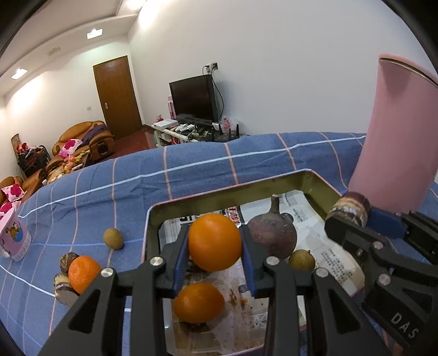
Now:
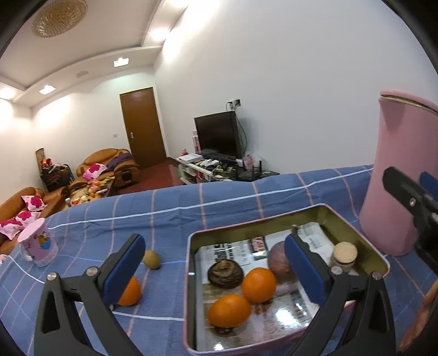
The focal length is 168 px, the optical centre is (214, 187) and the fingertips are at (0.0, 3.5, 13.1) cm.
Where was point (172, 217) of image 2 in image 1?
[134, 187]
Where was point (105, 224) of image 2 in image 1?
[69, 202]
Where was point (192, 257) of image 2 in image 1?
[156, 233]
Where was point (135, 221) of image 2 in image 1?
[97, 195]
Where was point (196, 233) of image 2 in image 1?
[156, 205]
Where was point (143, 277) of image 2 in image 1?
[107, 261]
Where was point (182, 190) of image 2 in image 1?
[144, 155]
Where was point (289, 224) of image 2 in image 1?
[269, 191]
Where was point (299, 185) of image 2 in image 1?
[280, 147]
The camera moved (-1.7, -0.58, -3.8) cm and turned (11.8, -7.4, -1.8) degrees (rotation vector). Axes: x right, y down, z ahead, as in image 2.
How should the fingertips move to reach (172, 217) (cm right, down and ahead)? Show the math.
Same point in image 1: (134, 187)
Lens distortion: too large to triangulate
Estimated depth: about 26.5 cm
Right of the camera = (x - centre x) * depth / focal length = (172 - 214) * 26.5 / 168 = -6.6 cm
Down from the camera = (y - centre y) * depth / focal length = (217 - 187) * 26.5 / 168 = 4.7 cm
Offset = (right, down, depth) - fingertips = (-6.6, 4.7, 26.5) - (0.0, 3.5, 13.1) = (-6.6, 1.2, 13.4) cm
Between the fingers? no
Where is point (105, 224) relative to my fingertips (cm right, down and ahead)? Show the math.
Same point in image 1: (69, 202)
Lens distortion: too large to triangulate
Estimated depth: about 27.7 cm
Right of the camera: about -21.5 cm
Down from the camera: about 7.3 cm
Offset = (right, down, depth) - fingertips = (-21.5, 7.3, 27.7) - (0.0, 3.5, 13.1) = (-21.5, 3.8, 14.6) cm
Between the fingers? no
